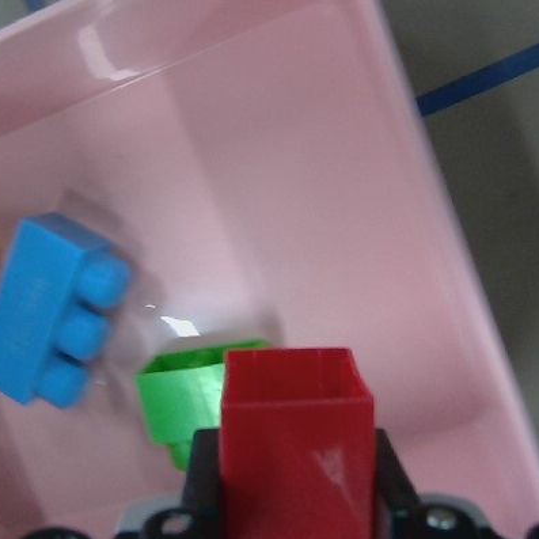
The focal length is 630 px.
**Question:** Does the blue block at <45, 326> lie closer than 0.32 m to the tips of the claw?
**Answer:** Yes.

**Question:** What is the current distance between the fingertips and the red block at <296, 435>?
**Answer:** About 0.039 m.

